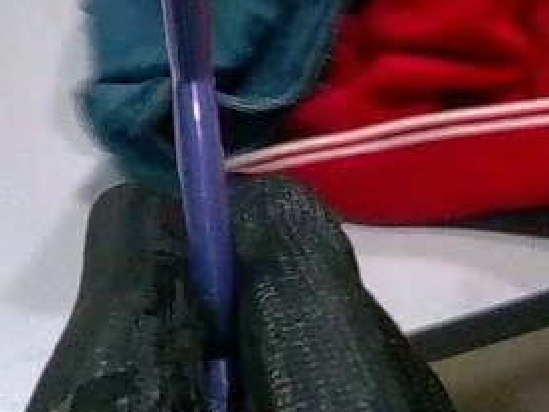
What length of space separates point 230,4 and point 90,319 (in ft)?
0.961

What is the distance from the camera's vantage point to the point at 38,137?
42.2cm

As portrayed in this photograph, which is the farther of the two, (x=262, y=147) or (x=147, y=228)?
(x=262, y=147)

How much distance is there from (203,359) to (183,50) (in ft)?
0.114

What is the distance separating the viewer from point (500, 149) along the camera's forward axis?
0.275 metres

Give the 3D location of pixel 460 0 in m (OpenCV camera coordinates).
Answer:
(0.072, -0.080, 0.323)

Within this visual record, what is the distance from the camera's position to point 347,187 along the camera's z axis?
29.6 centimetres

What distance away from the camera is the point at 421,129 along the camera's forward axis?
285 millimetres

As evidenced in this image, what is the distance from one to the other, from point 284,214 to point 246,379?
22 mm

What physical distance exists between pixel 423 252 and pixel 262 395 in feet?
0.759

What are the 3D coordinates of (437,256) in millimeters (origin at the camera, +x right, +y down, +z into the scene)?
(54, 17, 287)

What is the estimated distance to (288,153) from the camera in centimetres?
30.0

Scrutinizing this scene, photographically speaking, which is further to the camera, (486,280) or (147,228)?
(486,280)

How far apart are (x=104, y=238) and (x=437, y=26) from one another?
26.8cm

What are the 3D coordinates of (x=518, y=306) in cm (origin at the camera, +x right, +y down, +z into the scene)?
(7.5, 3.1, 26.7)

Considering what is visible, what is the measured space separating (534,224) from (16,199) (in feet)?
0.739

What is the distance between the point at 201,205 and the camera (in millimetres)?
81

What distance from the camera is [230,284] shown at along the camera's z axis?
0.077 m

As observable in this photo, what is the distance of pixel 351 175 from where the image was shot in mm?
294

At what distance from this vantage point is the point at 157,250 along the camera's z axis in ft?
0.253
